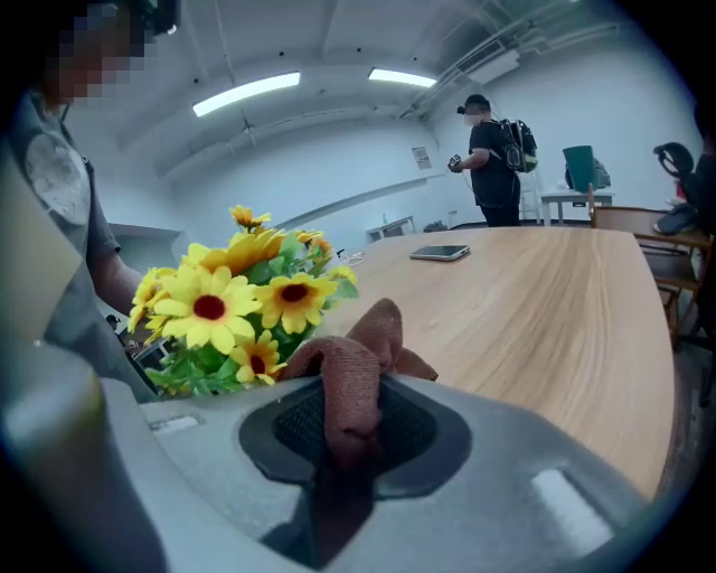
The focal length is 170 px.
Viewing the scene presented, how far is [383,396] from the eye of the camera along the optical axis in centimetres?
7.9

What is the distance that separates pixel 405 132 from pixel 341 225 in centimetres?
281.4

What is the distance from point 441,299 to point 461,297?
3.1 cm

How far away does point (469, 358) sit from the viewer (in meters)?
0.14

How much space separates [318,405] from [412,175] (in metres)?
4.38

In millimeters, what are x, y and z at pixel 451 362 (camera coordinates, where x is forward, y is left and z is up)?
(143, -87, -72)

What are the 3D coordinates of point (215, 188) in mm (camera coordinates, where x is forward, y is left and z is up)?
(2107, 2493, 1696)

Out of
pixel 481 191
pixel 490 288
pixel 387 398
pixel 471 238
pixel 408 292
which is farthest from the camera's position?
pixel 481 191

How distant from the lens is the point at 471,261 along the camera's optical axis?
0.32 m

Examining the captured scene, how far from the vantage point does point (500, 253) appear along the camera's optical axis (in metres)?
0.30

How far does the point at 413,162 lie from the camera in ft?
10.82

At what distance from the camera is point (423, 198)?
3.61 m

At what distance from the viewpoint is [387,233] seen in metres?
3.42

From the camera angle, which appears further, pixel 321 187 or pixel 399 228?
pixel 399 228

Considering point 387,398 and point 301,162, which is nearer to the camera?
point 387,398

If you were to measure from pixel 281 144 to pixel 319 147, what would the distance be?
698mm

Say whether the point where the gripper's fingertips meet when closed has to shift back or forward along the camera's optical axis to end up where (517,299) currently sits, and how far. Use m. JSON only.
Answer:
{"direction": "forward", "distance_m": 0.063}

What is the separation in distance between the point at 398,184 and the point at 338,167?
4.491 ft

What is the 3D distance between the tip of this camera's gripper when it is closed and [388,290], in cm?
25.9

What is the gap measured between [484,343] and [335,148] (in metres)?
3.75

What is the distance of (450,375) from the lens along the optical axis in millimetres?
131

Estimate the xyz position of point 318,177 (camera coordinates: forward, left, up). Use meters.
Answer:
(2.709, 0.772, 2.007)

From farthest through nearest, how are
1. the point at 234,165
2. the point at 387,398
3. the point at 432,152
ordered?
the point at 432,152 > the point at 234,165 > the point at 387,398

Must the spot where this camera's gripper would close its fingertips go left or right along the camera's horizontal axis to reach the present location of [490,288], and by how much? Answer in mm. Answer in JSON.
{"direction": "right", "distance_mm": 201}

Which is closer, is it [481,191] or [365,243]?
[481,191]

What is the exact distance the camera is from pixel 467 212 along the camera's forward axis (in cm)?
366.9

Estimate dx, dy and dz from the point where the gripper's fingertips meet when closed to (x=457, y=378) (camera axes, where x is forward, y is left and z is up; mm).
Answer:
(18, -91, -27)
